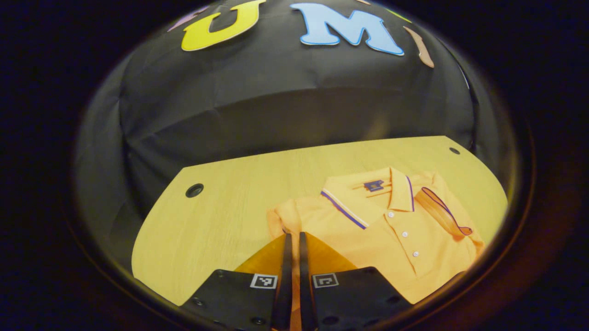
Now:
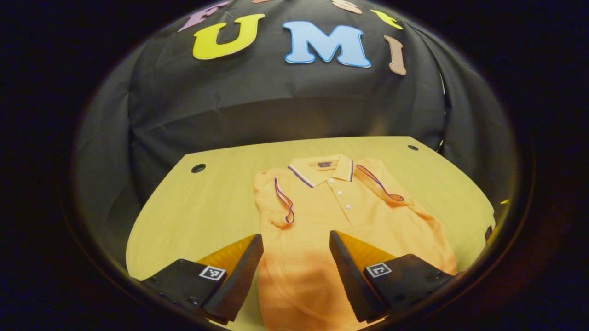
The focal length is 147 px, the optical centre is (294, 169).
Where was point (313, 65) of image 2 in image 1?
[338, 48]
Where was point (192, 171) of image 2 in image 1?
[187, 194]
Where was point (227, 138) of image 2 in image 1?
[231, 146]
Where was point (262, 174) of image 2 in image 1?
[289, 207]
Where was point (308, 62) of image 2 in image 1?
[332, 44]
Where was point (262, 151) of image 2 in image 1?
[279, 164]
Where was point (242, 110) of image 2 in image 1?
[248, 108]
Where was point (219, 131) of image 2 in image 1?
[221, 137]
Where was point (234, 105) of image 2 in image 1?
[236, 101]
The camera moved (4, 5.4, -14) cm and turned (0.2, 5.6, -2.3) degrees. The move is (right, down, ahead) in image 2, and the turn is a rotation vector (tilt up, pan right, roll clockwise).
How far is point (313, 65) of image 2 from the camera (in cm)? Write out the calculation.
Same point in image 1: (338, 48)
Lens distortion: too large to triangulate
Depth ≈ 42.3 cm
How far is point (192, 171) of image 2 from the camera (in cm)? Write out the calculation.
Same point in image 1: (187, 194)
Lens distortion: too large to triangulate
Depth ≈ 40.5 cm
